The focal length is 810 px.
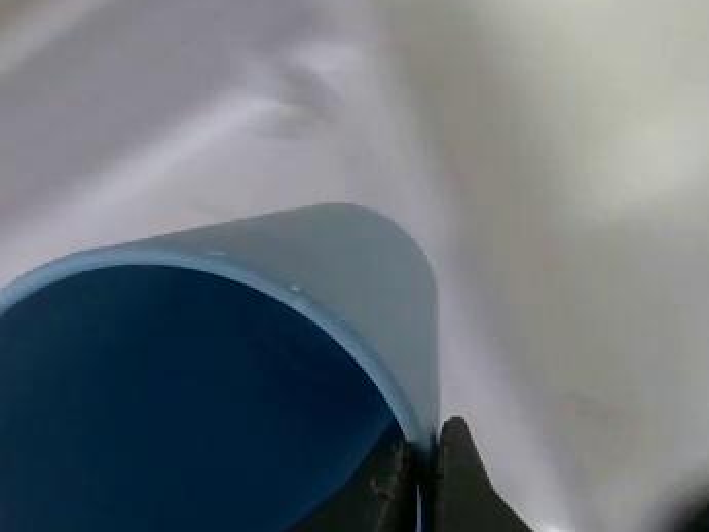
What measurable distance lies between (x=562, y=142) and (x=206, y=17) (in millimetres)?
209

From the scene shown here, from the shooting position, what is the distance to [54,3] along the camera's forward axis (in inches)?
18.82

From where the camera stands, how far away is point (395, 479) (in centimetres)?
10.8

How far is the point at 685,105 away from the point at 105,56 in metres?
0.32

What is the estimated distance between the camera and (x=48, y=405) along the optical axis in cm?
15.5

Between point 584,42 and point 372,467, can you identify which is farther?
point 584,42

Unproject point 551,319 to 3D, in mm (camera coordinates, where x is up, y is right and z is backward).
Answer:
(-28, 105, -419)

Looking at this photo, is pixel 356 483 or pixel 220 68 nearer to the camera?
pixel 356 483

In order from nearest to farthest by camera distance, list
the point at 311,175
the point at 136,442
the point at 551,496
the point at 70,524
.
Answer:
the point at 70,524 < the point at 136,442 < the point at 551,496 < the point at 311,175

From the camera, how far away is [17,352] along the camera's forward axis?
0.480 feet

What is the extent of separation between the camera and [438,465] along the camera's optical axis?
0.378ft

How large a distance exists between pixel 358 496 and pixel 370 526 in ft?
0.04

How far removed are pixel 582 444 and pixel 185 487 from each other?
0.889ft

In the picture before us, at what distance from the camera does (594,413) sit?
1.304 feet

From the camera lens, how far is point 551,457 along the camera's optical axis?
0.40m

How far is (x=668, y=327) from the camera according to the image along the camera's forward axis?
0.39 meters

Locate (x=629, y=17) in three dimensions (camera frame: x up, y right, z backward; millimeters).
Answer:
(136, 151, -435)

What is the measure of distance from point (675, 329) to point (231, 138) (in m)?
0.30

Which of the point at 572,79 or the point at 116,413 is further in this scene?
the point at 572,79

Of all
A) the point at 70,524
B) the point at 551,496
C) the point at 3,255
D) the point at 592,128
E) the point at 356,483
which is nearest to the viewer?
the point at 356,483

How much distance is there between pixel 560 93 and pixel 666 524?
9.35 inches

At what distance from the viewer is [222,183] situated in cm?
53.5

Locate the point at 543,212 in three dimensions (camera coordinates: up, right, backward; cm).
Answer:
(2.9, 10.3, -43.4)
